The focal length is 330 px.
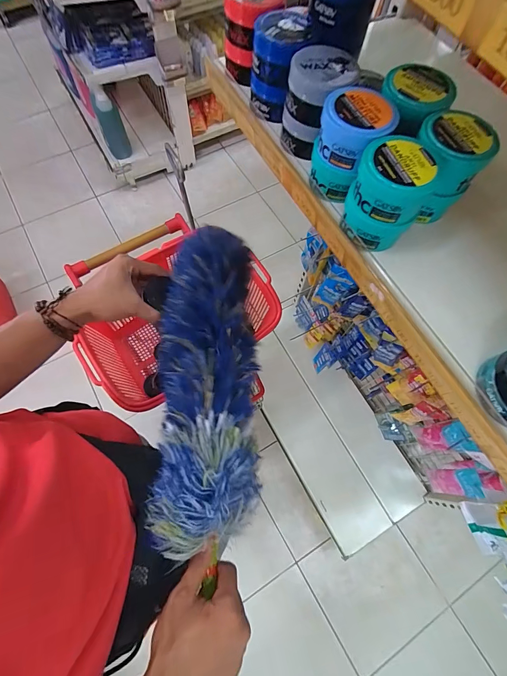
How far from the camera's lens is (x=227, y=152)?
2.144 meters

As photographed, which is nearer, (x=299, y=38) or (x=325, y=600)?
(x=299, y=38)

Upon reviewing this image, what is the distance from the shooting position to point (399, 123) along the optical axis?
298mm

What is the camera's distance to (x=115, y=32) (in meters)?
1.437

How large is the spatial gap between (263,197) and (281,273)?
0.581 m

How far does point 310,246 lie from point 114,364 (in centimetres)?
64.6

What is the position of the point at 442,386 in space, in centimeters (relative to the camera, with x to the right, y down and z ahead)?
(17.6, 4.6, 30.4)

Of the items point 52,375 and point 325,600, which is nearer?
point 325,600

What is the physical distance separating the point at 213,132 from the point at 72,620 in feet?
7.583

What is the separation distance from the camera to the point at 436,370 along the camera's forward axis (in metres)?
0.305

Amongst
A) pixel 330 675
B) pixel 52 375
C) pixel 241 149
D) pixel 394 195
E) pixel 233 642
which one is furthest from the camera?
pixel 241 149

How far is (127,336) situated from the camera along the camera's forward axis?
87.9 centimetres

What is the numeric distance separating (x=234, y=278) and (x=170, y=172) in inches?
70.43

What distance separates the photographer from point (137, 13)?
133.4cm

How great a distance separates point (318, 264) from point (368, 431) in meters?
0.755

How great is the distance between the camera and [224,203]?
1.924 metres

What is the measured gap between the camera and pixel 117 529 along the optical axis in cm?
34.4

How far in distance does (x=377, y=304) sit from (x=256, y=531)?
109.9 centimetres

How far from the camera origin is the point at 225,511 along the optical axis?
0.356 meters

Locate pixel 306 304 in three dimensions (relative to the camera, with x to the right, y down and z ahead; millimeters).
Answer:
(207, -132, 1274)

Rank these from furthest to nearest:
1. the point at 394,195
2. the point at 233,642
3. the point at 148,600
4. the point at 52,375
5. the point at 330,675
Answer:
the point at 52,375
the point at 330,675
the point at 148,600
the point at 233,642
the point at 394,195

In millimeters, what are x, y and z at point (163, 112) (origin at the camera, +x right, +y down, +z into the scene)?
(-546, -1366, 1969)

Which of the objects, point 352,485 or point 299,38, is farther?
point 352,485
